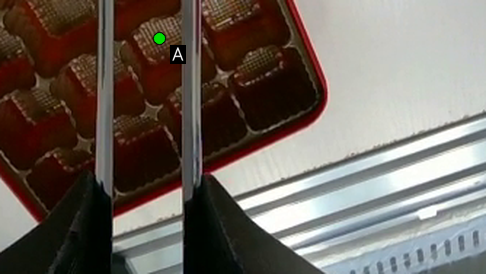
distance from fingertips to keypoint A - 17.7 centimetres.
